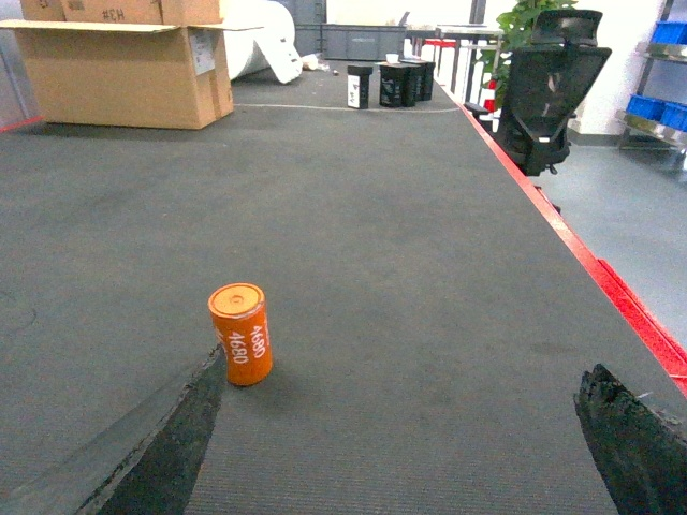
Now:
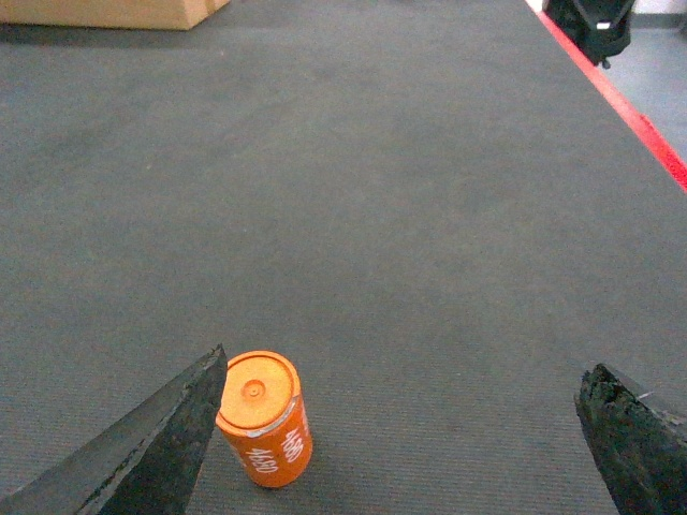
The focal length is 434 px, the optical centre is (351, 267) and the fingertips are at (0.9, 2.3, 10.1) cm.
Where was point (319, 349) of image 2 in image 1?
[283, 316]
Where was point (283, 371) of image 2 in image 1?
[255, 291]
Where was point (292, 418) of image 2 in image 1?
[258, 315]
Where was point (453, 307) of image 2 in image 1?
[379, 295]
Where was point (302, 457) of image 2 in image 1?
[264, 360]
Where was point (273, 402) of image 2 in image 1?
[247, 303]
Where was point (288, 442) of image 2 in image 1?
[255, 335]
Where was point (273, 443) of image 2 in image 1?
[245, 329]
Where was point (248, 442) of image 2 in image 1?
[230, 324]
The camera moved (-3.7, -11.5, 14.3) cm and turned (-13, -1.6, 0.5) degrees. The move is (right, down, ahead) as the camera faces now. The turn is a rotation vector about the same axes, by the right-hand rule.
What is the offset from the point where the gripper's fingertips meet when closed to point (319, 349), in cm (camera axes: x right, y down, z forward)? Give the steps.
Match in image 1: (283, 316)
Lens distortion: small
With the camera's turn undone = (283, 316) rotated by (13, 1.6, -0.5) degrees = (295, 218)
Parallax in y = 218 - 349 = -131 px
Pixels from centre = 218 - 267 = -49 px
Depth = (focal length * move down - pixels from centre * move ahead) / parallax = (434 * (-11.5) - (-49) * 14.3) / (-131) = (-4991 - (-700.7)) / (-131) = -4290.3 / (-131) = 32.8 cm
Right of the camera = (x - centre x) * depth / focal length = (319 - 351) * 32.8 / 434 = -2.4 cm
Down from the camera = (y - centre y) * depth / focal length = (349 - 267) * 32.8 / 434 = 6.2 cm
From the fingertips = (right, down, depth) - fingertips = (-2.4, 6.2, 32.8) - (0.9, 2.3, 10.1) = (-3.3, 3.9, 22.7) cm
Would closing now pinch that exact spot? no
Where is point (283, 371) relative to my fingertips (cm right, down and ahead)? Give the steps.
Match in image 1: (255, 291)
Lens distortion: small
With the camera's turn undone = (255, 291) rotated by (13, 1.6, -0.5) degrees = (266, 193)
Parallax in y = 193 - 371 = -178 px
Pixels from centre = 193 - 267 = -74 px
Depth = (focal length * move down - pixels from centre * move ahead) / parallax = (434 * (-11.5) - (-74) * 14.3) / (-178) = (-4991 - (-1058.2)) / (-178) = -3932.8 / (-178) = 22.1 cm
Right of the camera = (x - centre x) * depth / focal length = (283 - 351) * 22.1 / 434 = -3.5 cm
Down from the camera = (y - centre y) * depth / focal length = (371 - 267) * 22.1 / 434 = 5.3 cm
From the fingertips = (right, down, depth) - fingertips = (-3.5, 5.3, 22.1) - (0.9, 2.3, 10.1) = (-4.4, 3.0, 12.0) cm
Would closing now pinch that exact spot? no
